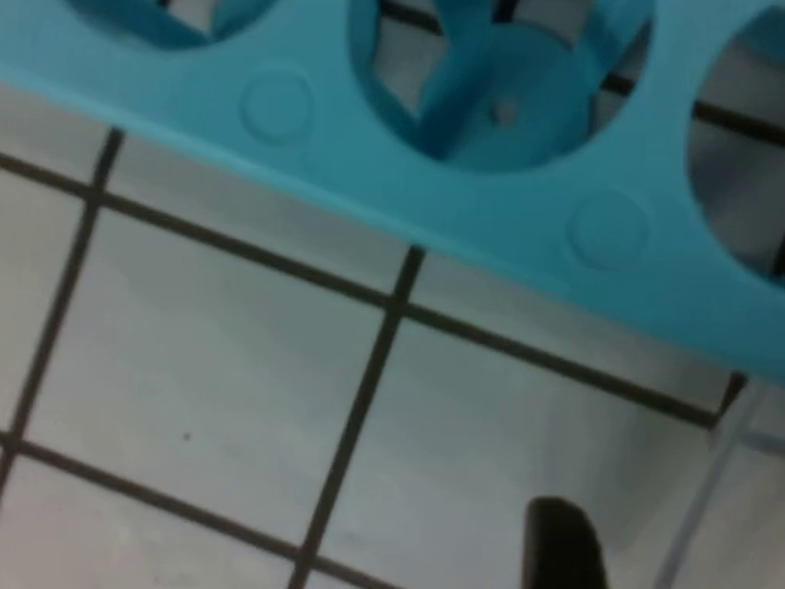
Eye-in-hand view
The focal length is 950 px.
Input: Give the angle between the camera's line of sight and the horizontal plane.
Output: Approximately 84°.
